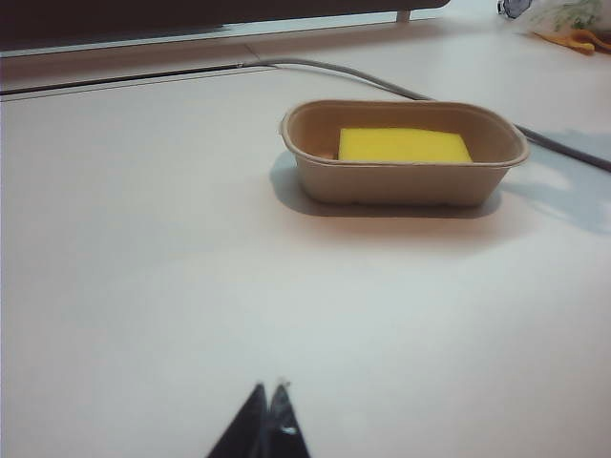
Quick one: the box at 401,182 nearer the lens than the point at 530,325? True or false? False.
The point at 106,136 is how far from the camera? Around 40.8 centimeters.
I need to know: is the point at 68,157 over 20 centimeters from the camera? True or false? True.
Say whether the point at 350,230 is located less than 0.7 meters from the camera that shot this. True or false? True.
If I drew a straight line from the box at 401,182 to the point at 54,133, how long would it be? Around 32.6 centimeters.
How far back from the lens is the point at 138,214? Around 32.2 centimeters.
